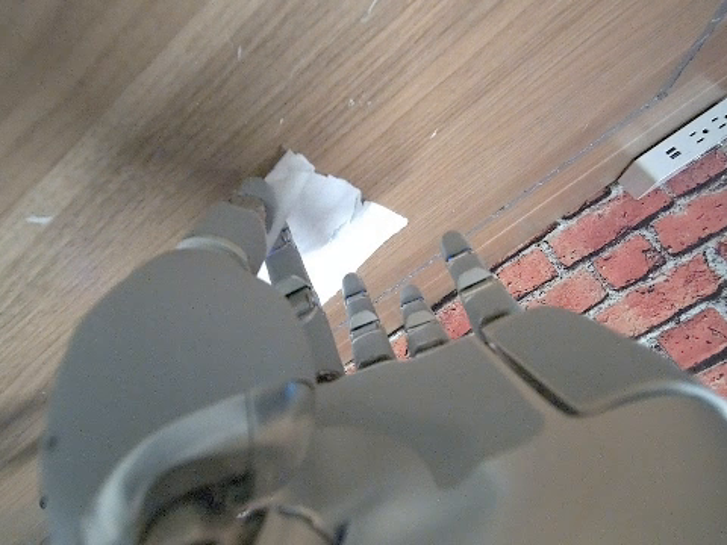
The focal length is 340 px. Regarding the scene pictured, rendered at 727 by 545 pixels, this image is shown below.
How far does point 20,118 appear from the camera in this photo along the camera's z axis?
0.278ft

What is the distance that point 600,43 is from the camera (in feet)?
0.745

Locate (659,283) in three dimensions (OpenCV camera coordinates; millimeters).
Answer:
(469, 18, 589)

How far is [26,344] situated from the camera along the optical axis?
0.494 feet

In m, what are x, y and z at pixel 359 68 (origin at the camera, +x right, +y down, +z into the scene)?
(-0.002, -0.075, 0.137)

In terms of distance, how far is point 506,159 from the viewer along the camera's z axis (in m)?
0.294

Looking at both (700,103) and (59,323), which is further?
(700,103)

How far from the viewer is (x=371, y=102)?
155mm

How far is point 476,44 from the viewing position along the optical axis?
0.540 ft

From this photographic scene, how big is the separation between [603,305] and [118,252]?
687 millimetres

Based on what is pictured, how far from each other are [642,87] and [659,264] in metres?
0.376

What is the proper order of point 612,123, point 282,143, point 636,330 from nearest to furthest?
point 282,143
point 612,123
point 636,330

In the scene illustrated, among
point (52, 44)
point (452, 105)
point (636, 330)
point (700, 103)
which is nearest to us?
point (52, 44)

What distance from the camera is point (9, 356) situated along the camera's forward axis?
15.1 cm

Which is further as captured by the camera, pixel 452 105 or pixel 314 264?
pixel 314 264

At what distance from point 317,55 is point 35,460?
373 millimetres

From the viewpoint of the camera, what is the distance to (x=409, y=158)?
8.28 inches

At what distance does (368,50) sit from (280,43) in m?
0.038

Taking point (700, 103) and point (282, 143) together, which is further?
point (700, 103)

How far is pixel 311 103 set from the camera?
0.449 ft

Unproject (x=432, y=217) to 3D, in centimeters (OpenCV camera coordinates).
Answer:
(5.9, -4.4, 30.6)

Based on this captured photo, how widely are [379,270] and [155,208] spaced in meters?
0.234

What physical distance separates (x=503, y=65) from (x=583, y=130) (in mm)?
198
